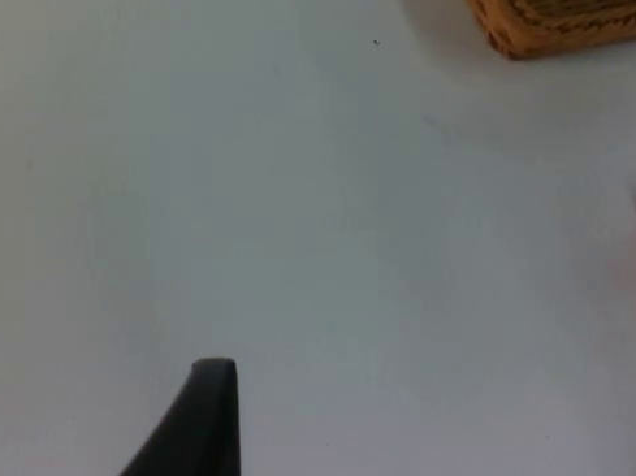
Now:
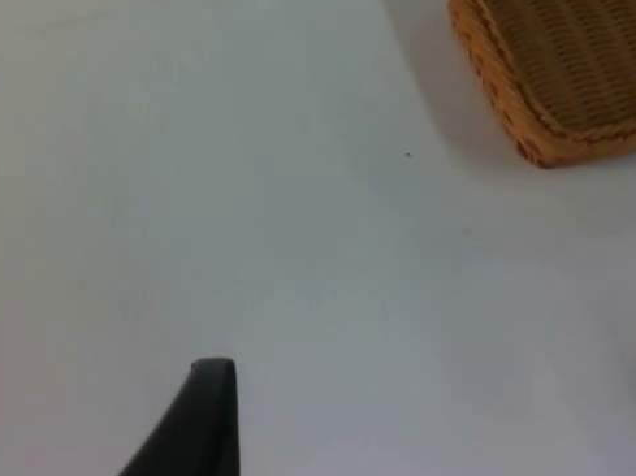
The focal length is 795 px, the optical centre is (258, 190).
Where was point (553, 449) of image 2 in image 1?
[507, 337]
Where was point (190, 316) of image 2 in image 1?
[147, 203]
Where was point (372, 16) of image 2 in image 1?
out of view
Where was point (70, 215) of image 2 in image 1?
[20, 96]
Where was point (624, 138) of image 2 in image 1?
[599, 27]
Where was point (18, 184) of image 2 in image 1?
out of view
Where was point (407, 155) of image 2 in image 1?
[375, 43]
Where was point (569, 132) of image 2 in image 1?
[543, 19]
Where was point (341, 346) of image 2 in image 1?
[301, 236]
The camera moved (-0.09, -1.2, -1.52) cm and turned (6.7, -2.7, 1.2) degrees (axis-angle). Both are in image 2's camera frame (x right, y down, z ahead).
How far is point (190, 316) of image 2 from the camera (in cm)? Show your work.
Match in image 1: (147, 203)
Lens distortion: small
Without the rotation = (147, 203) rotated by (-6.7, 2.7, -1.2) degrees = (185, 298)
Disparity in y = 298 - 316 = -18 px
Pixels from centre = 298 - 190 = 108 px
Depth = (focal length * move down - pixels from centre * move ahead) / disparity = (795 * (-1.2) - 108 * (-1.52)) / (-18) = (-954 - (-164.16)) / (-18) = -789.84 / (-18) = 43.9 cm
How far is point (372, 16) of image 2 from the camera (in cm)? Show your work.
Match in image 1: out of view, so can't triangulate
Depth by eye ~ 55.0 cm
